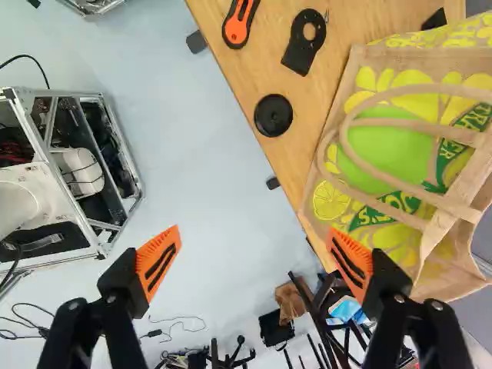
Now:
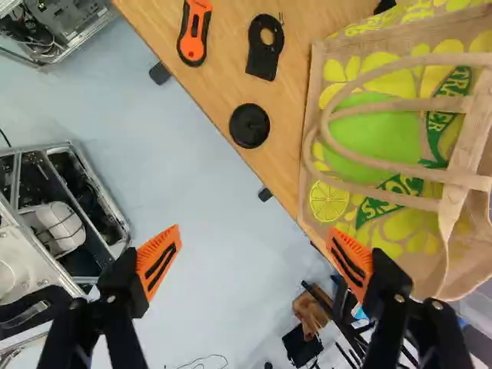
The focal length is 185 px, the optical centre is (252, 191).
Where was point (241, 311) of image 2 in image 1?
[227, 285]
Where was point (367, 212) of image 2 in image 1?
[362, 218]
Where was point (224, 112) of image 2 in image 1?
[252, 98]
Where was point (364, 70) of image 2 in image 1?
[395, 84]
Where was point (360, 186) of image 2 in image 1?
[362, 194]
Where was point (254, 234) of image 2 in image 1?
[254, 218]
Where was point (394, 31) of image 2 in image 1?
[433, 53]
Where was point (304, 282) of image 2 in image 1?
[290, 273]
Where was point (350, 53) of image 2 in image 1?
[386, 64]
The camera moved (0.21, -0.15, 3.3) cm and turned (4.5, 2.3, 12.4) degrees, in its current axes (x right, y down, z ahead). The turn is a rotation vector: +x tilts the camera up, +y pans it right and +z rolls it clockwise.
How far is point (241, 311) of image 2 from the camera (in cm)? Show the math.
Match in image 1: (227, 285)
Lens distortion: small
Without the rotation = (227, 285) rotated by (-4.5, -2.3, -12.4) degrees = (242, 309)
Disparity in y = 309 - 311 = -2 px, too small to triangulate
Depth by eye ≈ 152.3 cm
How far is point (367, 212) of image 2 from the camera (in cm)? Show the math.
Match in image 1: (362, 218)
Lens distortion: small
Without the rotation = (362, 218) rotated by (-4.5, -2.3, -12.4) degrees = (358, 209)
Disparity in x = 358 - 367 = -9 px, too small to triangulate
Depth by eye ≈ 36.1 cm
